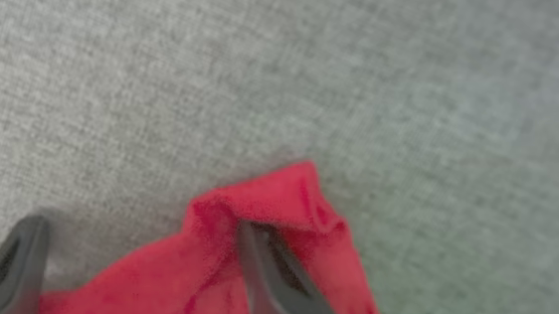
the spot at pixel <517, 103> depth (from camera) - 0.103 m
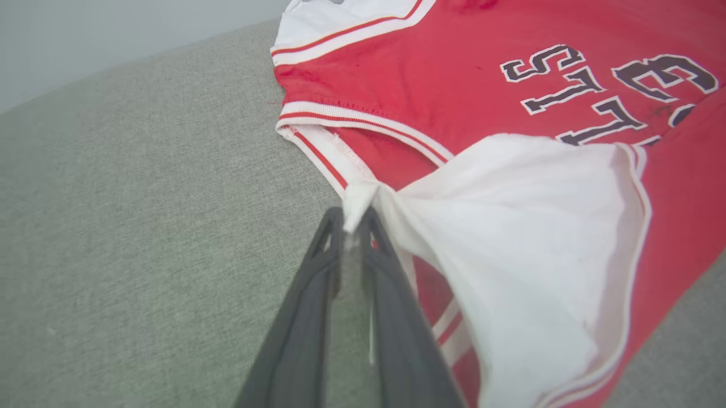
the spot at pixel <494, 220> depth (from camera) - 0.119 m
